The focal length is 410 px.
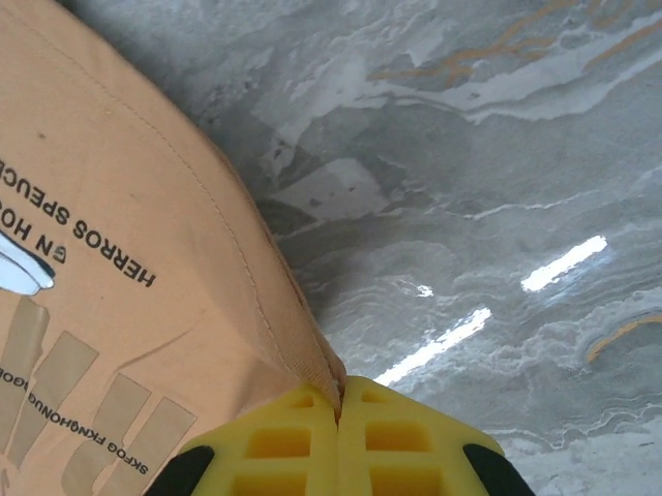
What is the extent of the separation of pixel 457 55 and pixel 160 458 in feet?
0.61

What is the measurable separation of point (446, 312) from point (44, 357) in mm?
164

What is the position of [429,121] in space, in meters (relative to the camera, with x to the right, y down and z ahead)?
(0.029, -0.037, 0.118)

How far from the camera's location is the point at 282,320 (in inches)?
3.62

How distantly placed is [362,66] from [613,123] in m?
0.07

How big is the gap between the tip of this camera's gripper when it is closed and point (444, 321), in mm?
57

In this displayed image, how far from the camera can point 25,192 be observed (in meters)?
0.15

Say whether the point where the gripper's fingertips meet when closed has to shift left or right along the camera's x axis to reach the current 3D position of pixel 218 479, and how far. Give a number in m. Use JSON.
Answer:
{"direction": "left", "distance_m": 0.017}

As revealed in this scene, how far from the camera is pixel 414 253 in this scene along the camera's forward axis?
131mm

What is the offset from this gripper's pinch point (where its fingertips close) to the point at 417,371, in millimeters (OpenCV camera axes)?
(29, 9, 51)

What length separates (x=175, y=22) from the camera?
4.92 inches

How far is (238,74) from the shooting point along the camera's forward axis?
0.13 m

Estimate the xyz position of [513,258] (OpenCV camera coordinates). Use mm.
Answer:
(56, 3, 125)

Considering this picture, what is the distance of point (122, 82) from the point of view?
12.4 cm

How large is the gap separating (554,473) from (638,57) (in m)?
0.14

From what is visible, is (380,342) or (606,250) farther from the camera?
(380,342)

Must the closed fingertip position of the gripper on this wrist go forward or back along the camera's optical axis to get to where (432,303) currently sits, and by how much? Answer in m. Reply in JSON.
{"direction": "forward", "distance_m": 0.042}

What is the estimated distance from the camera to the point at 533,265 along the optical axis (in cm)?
12.4

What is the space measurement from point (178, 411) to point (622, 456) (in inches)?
6.34

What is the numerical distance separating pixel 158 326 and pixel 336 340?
0.07 metres

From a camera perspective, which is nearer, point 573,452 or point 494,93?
point 494,93

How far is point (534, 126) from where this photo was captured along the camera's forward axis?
113 mm

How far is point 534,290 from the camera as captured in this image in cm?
12.7

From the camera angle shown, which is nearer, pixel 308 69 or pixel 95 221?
pixel 308 69

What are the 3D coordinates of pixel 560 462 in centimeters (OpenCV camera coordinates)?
(8.1, 7.6, 14.2)
